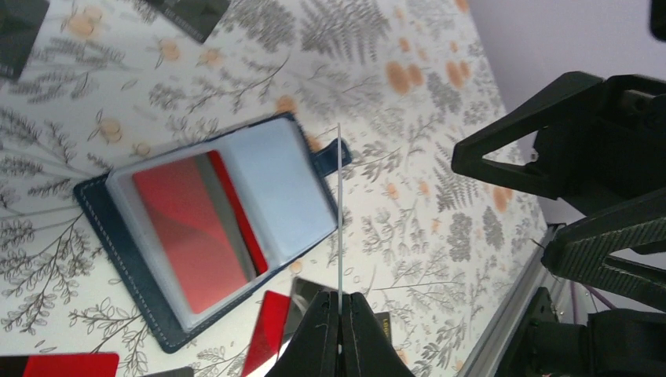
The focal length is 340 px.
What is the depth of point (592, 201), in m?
0.17
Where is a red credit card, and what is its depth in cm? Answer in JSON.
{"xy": [89, 361], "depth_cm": 16.4}
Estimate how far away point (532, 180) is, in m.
0.18
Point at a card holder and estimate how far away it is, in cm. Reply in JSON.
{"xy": [206, 215], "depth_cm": 20.4}
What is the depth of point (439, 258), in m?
0.38
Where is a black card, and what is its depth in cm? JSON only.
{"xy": [195, 15], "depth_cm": 24.2}
